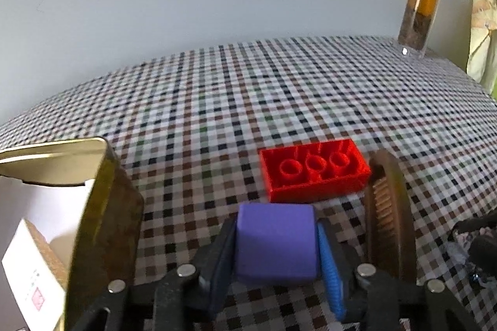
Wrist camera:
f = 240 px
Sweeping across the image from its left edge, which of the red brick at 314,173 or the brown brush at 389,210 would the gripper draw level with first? The red brick.
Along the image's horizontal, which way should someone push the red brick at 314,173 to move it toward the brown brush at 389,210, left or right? Right.
